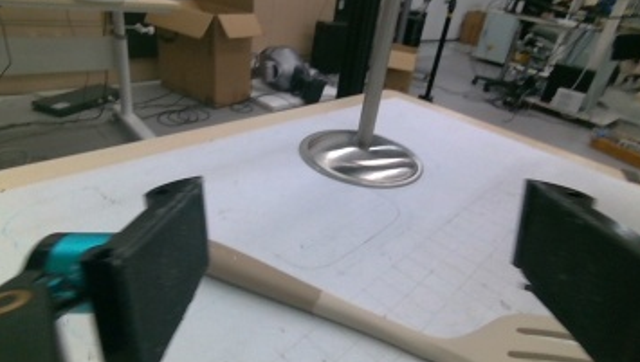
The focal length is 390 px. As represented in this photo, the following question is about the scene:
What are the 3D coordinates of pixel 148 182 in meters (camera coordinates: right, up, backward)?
(-0.158, -0.002, -0.362)

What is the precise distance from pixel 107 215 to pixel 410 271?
24.5 cm

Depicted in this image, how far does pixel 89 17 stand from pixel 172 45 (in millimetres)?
457

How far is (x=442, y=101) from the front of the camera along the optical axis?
10.528 ft

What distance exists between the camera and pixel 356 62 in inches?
55.79

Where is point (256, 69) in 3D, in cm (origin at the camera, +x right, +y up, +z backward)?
(-42.4, 75.1, -263.0)

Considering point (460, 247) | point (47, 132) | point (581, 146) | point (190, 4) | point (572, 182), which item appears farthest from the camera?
point (581, 146)

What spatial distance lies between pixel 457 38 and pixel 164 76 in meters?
3.68

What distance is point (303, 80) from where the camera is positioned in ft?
8.30

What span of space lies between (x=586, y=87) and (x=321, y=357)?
150.44 inches

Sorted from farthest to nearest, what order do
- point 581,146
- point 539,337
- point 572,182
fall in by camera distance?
point 581,146
point 572,182
point 539,337

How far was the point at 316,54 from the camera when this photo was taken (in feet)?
10.92

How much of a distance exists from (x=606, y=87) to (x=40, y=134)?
4.26 m

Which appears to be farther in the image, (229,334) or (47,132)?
(47,132)

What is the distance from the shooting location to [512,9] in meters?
4.02

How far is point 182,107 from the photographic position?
2.27 meters

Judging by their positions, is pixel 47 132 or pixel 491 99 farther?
pixel 491 99

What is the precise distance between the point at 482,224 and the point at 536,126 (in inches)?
118.36

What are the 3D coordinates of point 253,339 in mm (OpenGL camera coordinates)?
(-39, -94, -232)

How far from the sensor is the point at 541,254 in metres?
0.09

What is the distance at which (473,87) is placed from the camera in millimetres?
3780

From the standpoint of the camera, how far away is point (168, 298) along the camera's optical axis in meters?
0.07
